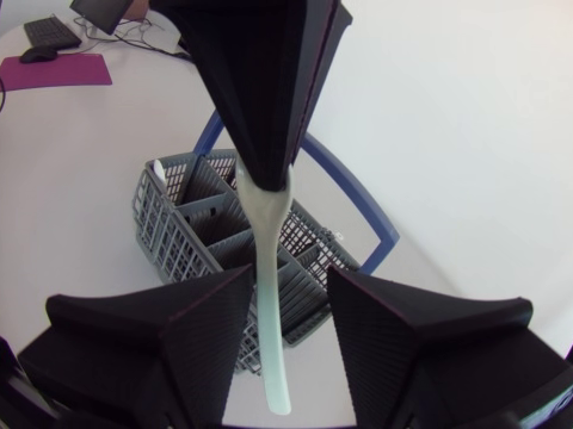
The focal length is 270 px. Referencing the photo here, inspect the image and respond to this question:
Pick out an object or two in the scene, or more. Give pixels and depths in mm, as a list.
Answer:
- pale green utensil [269, 312]: 106 mm
- blue handle [358, 193]: 194 mm

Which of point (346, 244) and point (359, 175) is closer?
point (346, 244)

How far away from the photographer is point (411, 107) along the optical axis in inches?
25.56

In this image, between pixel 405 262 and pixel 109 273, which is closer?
pixel 109 273

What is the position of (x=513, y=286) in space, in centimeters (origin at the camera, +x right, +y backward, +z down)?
(62.9, -53.9, 21.3)

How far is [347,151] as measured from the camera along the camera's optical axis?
0.796 metres

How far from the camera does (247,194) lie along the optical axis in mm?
105

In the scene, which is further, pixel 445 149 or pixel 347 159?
pixel 347 159

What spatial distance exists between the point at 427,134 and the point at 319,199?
14.00 inches

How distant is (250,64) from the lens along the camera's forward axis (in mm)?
69

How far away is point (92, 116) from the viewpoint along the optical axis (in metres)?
0.408

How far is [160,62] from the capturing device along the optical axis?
2.454 feet

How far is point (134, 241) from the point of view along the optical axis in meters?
0.304

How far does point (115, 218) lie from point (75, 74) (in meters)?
0.491

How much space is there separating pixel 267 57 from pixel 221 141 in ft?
1.781

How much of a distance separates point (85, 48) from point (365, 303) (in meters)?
1.015

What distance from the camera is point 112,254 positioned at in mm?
276

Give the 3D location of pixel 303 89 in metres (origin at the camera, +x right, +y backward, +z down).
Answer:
(0.005, -0.075, -0.037)
